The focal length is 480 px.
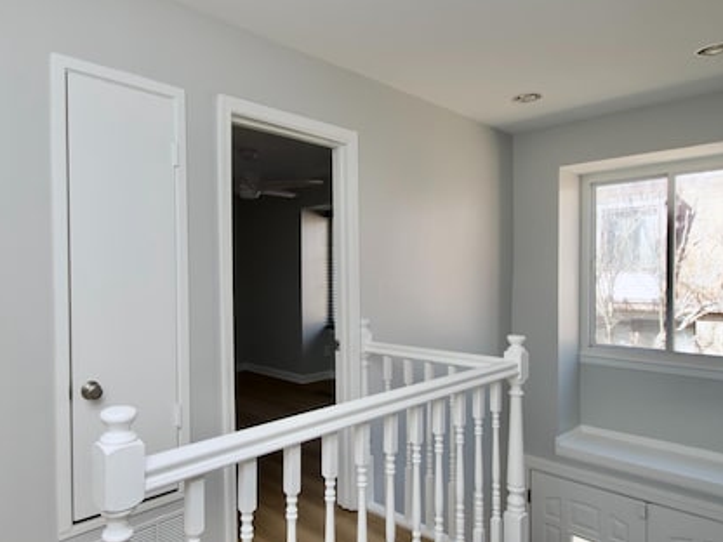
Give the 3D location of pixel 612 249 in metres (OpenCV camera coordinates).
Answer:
(1.94, -0.17, 4.15)

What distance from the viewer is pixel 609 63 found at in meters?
2.86

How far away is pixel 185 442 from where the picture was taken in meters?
1.88

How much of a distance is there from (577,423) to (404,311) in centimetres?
210

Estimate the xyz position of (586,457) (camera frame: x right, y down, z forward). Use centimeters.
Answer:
(160, 136, 381)

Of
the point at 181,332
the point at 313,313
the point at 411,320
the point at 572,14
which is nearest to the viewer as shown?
the point at 181,332

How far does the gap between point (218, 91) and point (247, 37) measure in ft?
1.09

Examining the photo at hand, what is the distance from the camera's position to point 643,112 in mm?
3628

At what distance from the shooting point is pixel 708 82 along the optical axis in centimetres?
320

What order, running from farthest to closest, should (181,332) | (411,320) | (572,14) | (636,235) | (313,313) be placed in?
(313,313), (636,235), (411,320), (572,14), (181,332)

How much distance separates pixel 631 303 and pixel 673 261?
413 mm

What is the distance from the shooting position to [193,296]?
1945 mm

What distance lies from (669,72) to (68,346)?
340 centimetres

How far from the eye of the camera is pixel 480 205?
12.6 ft

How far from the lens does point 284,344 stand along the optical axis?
20.3ft

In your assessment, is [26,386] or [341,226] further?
[341,226]

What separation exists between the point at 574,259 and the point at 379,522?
8.61 feet

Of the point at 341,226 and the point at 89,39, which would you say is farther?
the point at 341,226

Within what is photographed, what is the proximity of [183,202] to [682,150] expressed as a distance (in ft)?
10.8

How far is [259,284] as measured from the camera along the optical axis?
21.2ft

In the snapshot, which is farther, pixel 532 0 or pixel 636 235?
pixel 636 235

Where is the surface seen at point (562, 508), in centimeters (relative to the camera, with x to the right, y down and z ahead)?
(146, 177, 386)

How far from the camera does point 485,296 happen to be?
3.89 metres
